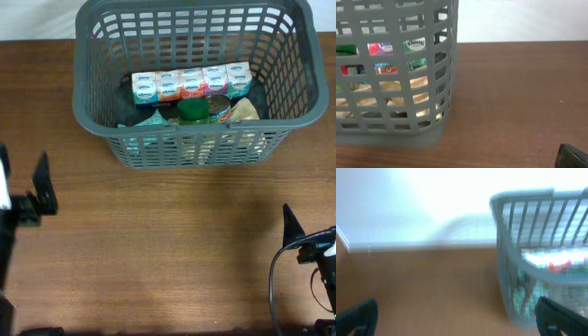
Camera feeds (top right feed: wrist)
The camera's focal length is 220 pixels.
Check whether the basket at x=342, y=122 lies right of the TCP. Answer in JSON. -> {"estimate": false}
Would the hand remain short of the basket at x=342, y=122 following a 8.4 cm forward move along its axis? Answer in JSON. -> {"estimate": true}
